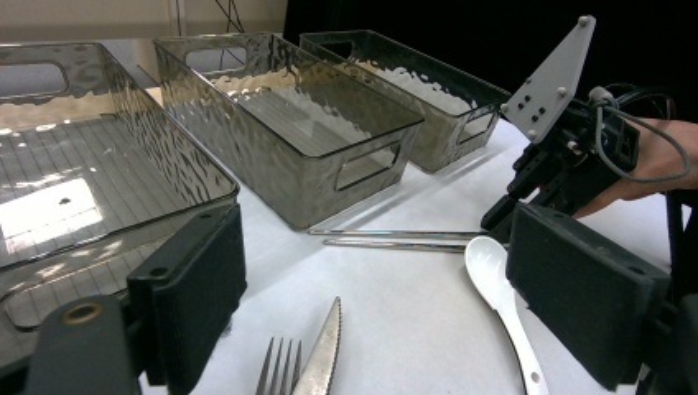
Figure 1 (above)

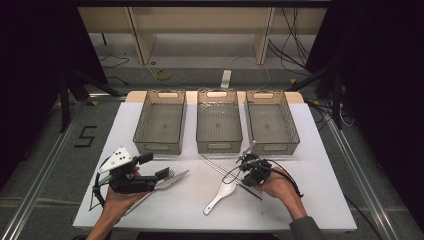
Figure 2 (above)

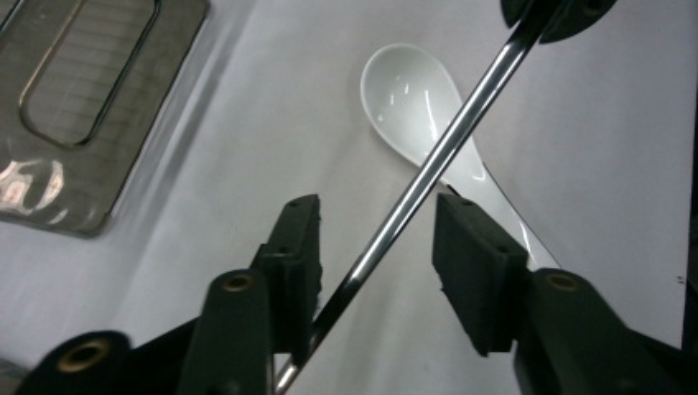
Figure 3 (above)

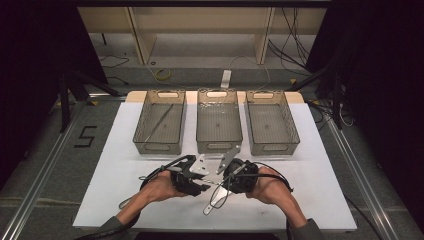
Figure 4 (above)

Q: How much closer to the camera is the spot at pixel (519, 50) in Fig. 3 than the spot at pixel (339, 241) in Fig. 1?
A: 22.8 centimeters
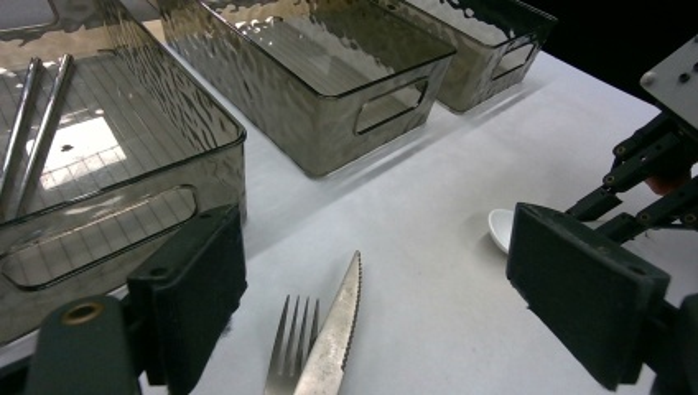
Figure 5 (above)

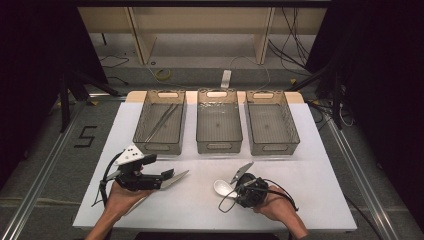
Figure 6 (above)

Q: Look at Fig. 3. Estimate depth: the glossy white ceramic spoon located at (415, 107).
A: 16.1 centimeters
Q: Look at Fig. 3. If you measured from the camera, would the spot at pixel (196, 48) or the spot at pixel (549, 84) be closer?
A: the spot at pixel (549, 84)
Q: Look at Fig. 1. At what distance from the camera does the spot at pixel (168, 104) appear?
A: 40.3 centimeters
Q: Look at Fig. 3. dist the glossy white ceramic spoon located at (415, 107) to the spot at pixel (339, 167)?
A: 4.4 centimeters
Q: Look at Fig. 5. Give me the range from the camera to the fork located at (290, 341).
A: 19.1 centimeters
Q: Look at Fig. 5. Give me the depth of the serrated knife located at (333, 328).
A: 19.2 centimeters
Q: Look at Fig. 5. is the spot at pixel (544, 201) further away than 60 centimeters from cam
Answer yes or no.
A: no
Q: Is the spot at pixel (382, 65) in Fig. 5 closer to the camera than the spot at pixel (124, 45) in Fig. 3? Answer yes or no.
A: no
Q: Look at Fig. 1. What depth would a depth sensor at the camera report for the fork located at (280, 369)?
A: 21.3 centimeters
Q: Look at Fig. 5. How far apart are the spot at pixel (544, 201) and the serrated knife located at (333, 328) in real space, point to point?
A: 22.4 centimeters
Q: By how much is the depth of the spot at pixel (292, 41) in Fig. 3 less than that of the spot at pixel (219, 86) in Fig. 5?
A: 13.3 centimeters
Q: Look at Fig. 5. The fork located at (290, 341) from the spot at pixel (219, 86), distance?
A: 24.2 centimeters
